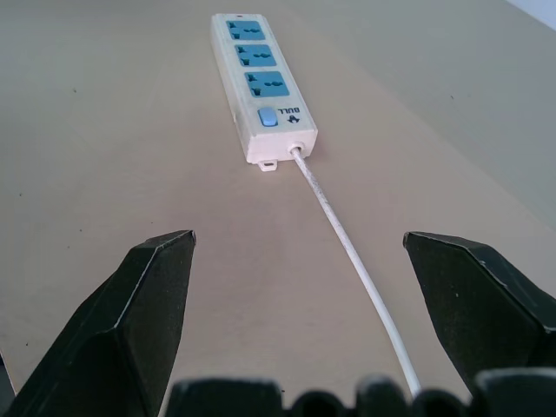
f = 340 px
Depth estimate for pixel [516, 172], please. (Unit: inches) Depth: 14.3 inches.
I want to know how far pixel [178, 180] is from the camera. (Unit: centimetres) I'd say 27.9 centimetres.
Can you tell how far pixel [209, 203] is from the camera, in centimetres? Roughly 27.3 centimetres.
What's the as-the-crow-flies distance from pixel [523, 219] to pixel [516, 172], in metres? It's about 0.063 metres.
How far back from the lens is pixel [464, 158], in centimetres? Its depth is about 35.9 centimetres.
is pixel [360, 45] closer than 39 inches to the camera Yes.
